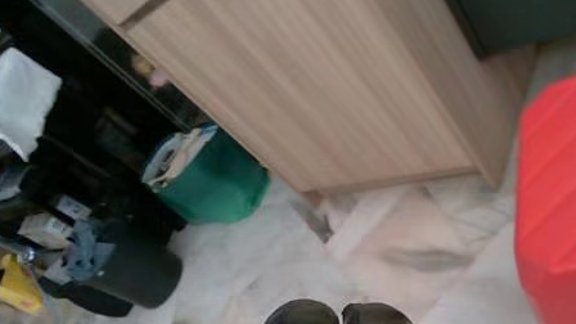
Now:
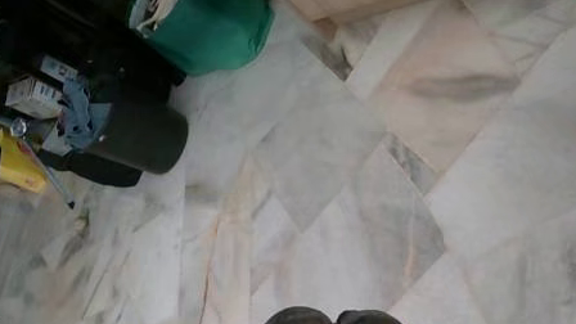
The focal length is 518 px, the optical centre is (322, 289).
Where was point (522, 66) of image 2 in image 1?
[476, 246]
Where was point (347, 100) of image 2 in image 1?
[326, 260]
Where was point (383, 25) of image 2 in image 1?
[362, 200]
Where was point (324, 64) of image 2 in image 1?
[309, 227]
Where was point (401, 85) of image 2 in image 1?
[374, 252]
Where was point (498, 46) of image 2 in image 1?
[456, 228]
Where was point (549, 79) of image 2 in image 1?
[499, 259]
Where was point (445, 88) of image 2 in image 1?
[411, 258]
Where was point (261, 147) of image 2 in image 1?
[247, 293]
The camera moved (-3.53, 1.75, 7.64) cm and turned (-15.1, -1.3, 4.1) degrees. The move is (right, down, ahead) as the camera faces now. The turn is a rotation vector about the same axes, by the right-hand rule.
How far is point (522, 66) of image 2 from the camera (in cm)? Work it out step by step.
Same point in image 1: (476, 246)
Lens distortion: small
Without the rotation = (476, 246) rotated by (15.1, 1.3, -4.1) degrees = (490, 89)
Disparity in x = 490 - 522 = -32 px
Pixels from centre = 490 - 322 = 168 px
Depth = (focal length · move right - pixels from centre · move ahead) / disparity = (518 · (-3.53) - 168 · 7.64) / (-32) = (-1828.54 - 1283.52) / (-32) = -3112.06 / (-32) = 97.3 cm
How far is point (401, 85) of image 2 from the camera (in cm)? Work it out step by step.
Same point in image 1: (374, 252)
Lens distortion: small
Without the rotation = (374, 252) rotated by (15.1, 1.3, -4.1) degrees = (381, 104)
Disparity in x = 381 - 401 = -20 px
Pixels from centre = 381 - 322 = 59 px
Depth = (focal length · move right - pixels from centre · move ahead) / disparity = (518 · (-3.53) - 59 · 7.64) / (-20) = (-1828.54 - 450.76) / (-20) = -2279.3 / (-20) = 114.0 cm
